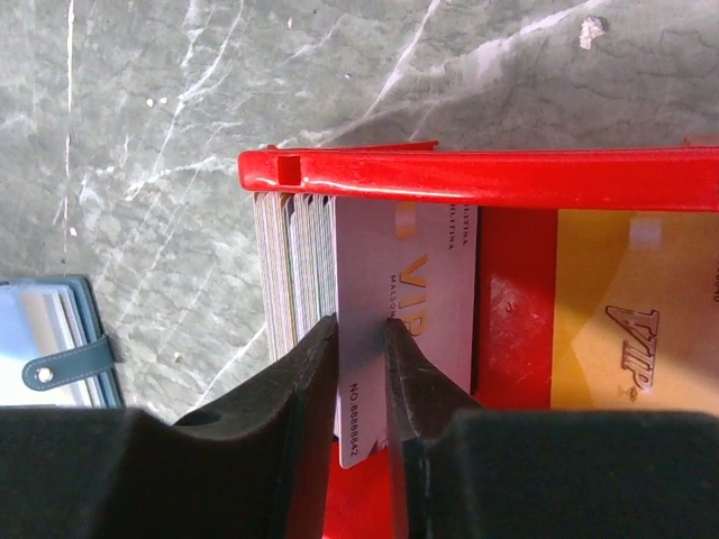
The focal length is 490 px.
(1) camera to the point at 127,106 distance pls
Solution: 10.4 in
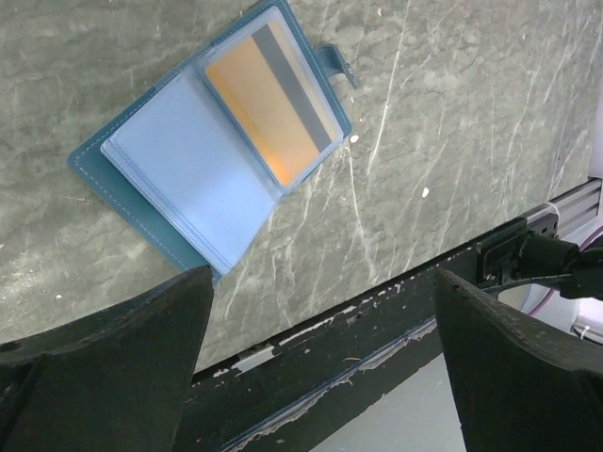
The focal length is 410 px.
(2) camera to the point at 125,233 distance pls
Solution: 9.1 in
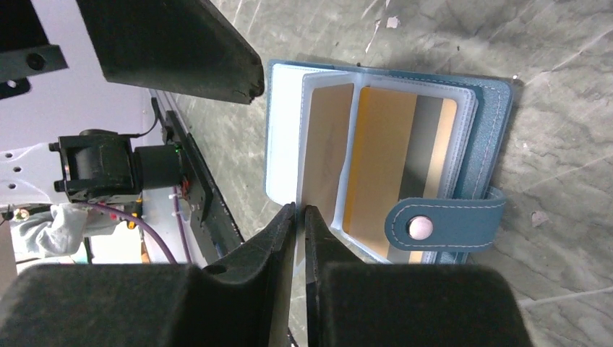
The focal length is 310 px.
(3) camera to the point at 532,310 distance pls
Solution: 4.8 in
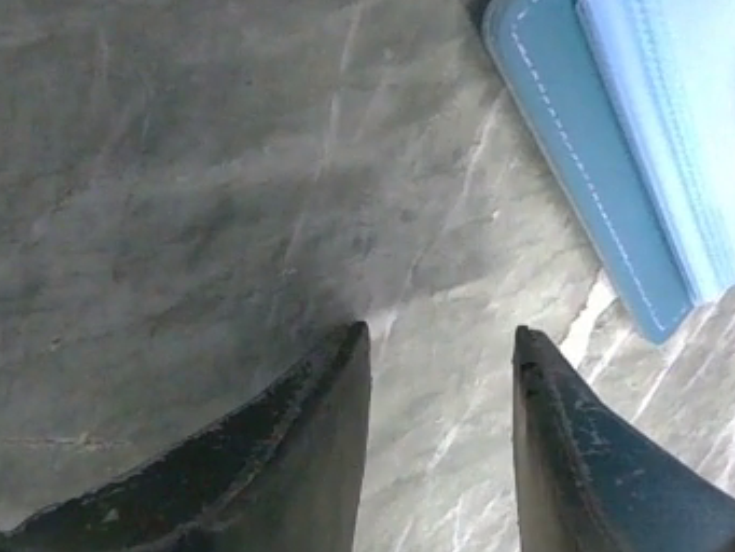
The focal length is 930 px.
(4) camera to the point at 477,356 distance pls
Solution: 6.9 in
